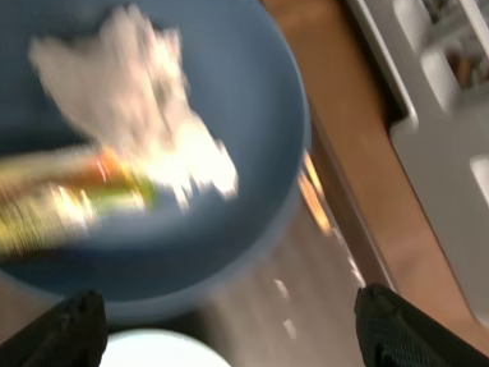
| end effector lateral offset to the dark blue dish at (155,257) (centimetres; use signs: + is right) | -4.3 |
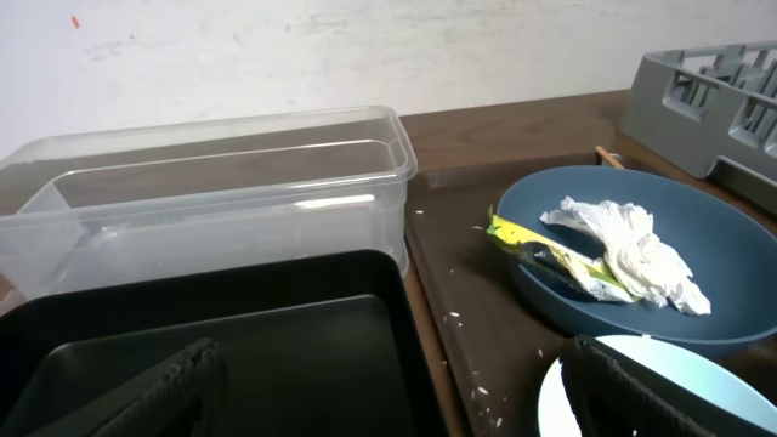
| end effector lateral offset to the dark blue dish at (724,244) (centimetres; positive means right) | 26.7 |
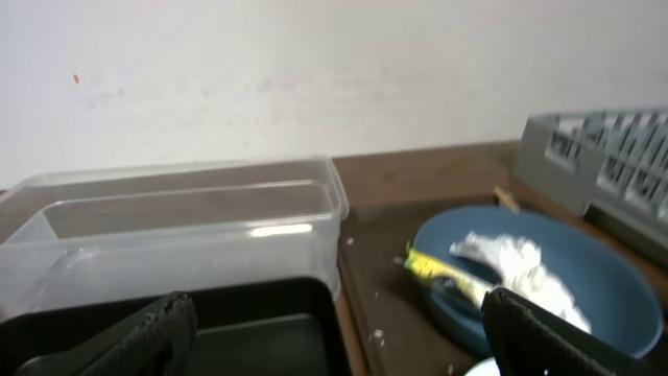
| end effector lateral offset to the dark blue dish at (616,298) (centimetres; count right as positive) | 25.4 |
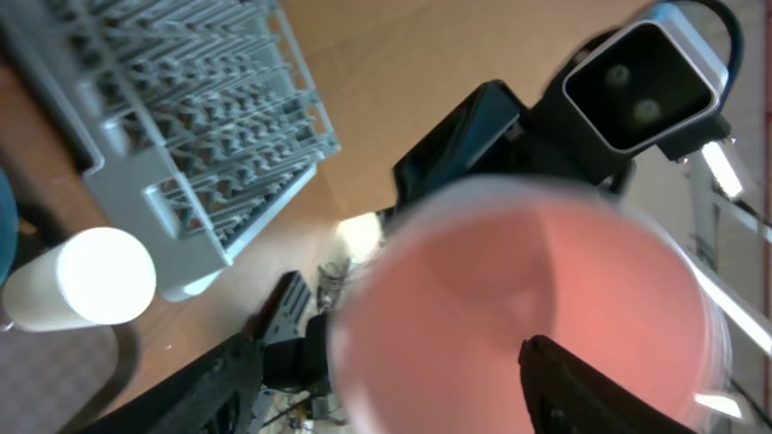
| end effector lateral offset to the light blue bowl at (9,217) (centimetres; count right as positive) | -27.7 |
